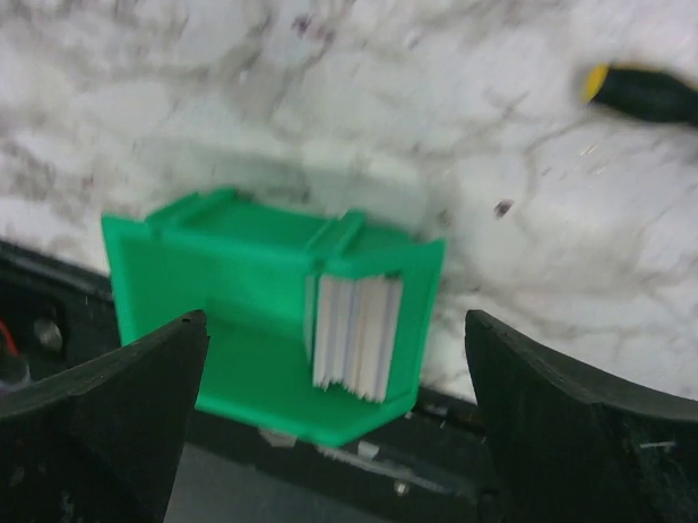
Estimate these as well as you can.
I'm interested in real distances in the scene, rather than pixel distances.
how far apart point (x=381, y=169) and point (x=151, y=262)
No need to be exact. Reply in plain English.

As the crow flies, point (x=381, y=169) to point (x=151, y=262) is 15 cm.

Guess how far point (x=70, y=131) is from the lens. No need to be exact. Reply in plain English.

From where the picture was taken, point (x=70, y=131) is about 31 cm away.

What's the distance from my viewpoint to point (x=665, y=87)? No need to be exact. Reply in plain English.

Seen from the camera, point (x=665, y=87) lies at a depth of 19 cm.

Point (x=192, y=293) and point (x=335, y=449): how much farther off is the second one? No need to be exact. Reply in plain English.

The distance from the camera to point (x=335, y=449) minus the distance to point (x=192, y=293) comes out to 5 cm.

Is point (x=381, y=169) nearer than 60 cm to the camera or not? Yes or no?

yes

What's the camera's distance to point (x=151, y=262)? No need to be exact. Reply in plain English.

Point (x=151, y=262) has a depth from the camera of 27 cm.

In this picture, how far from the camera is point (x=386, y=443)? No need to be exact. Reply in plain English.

The picture puts point (x=386, y=443) at a depth of 35 cm.

